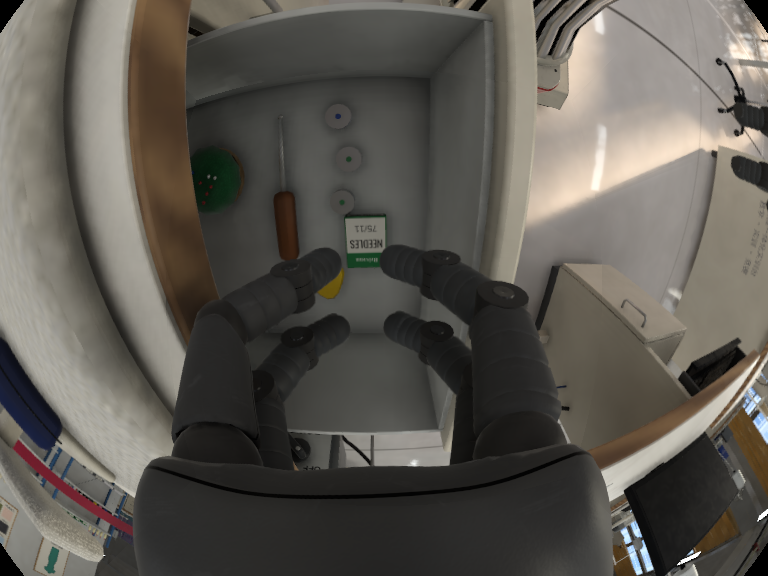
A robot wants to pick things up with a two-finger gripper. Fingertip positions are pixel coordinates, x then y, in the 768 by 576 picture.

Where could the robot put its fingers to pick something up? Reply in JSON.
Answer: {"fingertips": [[312, 119], [366, 115]]}

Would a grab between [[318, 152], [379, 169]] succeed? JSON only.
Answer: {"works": true}

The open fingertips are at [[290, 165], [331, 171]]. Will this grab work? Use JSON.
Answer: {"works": false, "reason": "misses"}

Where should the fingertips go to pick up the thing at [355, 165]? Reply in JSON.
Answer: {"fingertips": [[339, 139], [359, 178]]}

